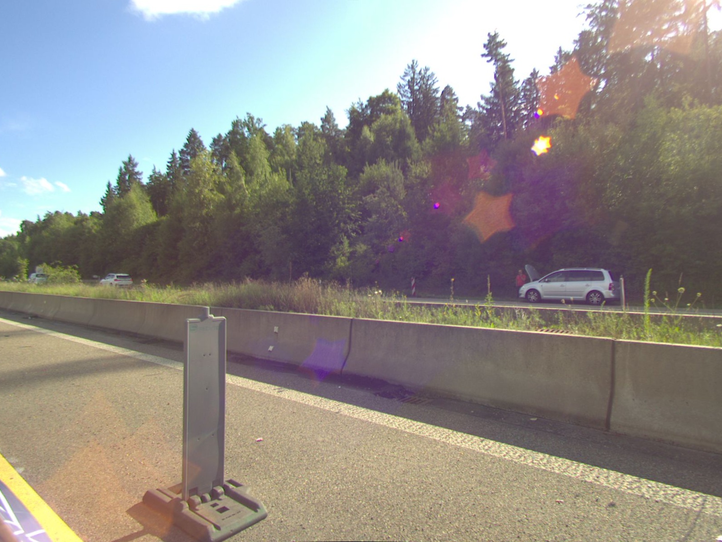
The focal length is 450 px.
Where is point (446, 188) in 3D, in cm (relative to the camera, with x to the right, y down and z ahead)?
(599, -569, 3191)

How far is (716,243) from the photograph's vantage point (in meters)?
21.6

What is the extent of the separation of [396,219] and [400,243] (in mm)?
2079

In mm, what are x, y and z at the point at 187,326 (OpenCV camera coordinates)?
(-3774, 1172, 9756)

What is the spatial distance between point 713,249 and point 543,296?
8.56 meters

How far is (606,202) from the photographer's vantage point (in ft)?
91.1

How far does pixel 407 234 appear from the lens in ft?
112

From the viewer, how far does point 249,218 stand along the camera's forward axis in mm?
48147

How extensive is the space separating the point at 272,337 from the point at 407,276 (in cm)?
2483

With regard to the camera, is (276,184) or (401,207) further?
(276,184)

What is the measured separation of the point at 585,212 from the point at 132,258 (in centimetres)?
6115

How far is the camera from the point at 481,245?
27134 mm

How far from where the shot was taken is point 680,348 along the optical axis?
409cm

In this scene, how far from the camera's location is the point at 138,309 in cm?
1151

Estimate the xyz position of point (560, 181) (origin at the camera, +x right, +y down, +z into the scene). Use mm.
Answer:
(10711, -4667, 24257)

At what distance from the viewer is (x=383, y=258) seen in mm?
34417

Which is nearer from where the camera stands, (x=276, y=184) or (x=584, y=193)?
(x=584, y=193)

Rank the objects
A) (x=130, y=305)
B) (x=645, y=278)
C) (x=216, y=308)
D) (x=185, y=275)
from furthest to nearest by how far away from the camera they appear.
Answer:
(x=185, y=275) > (x=645, y=278) > (x=130, y=305) > (x=216, y=308)

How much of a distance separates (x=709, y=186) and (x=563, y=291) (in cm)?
1051

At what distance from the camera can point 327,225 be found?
39.2m

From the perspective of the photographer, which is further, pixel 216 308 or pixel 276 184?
pixel 276 184

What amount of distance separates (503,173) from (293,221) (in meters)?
20.8

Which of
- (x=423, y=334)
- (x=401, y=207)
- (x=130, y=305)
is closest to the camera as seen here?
(x=423, y=334)
